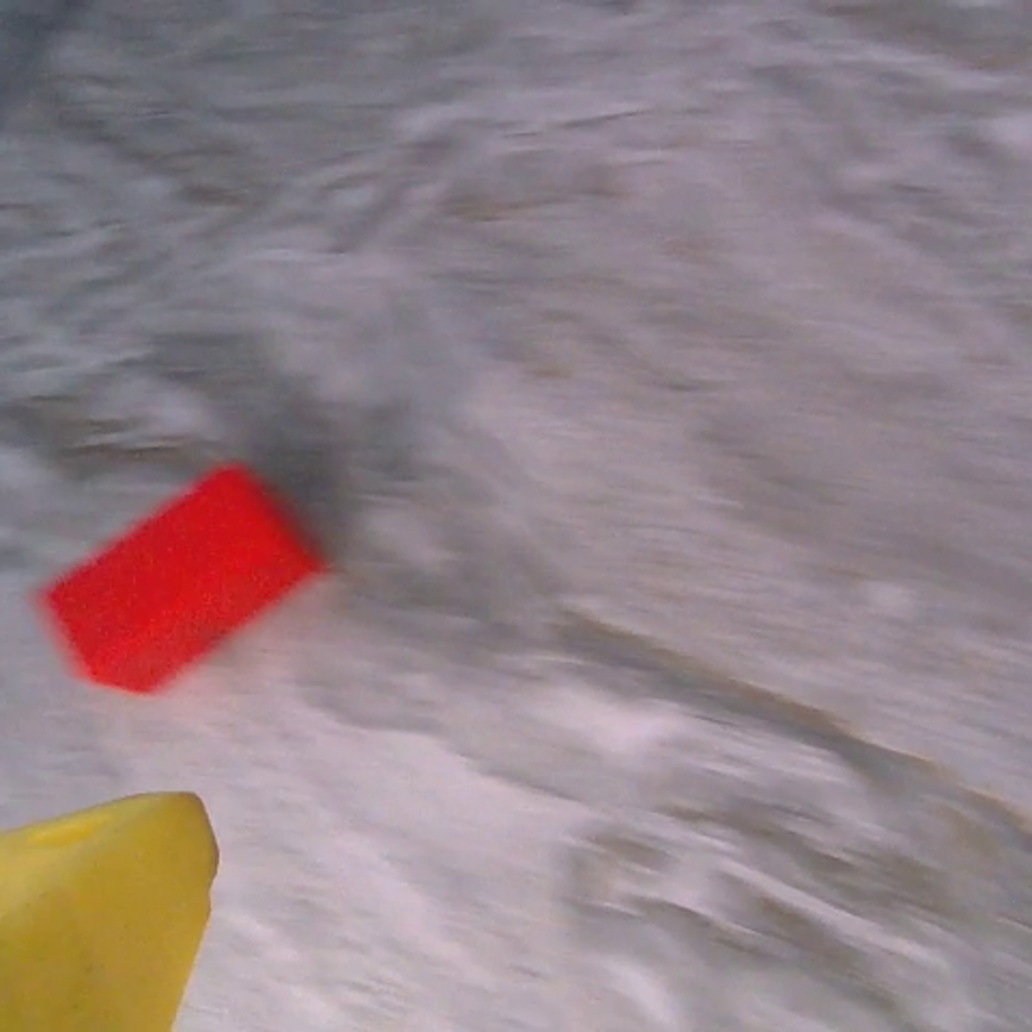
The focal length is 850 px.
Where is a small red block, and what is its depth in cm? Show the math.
Position in the image: (183, 577)
Edges: (75, 658), (285, 511)
Apparent span = √((285 - 75)² + (658 - 511)²) = 256 px
Physical span ≈ 6.3 cm
Depth = focal length × physical span / apparent span = 850 × 6.3 / 256 = 20.9 cm
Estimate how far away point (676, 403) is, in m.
0.255
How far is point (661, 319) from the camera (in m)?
0.266
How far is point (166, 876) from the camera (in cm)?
8.6
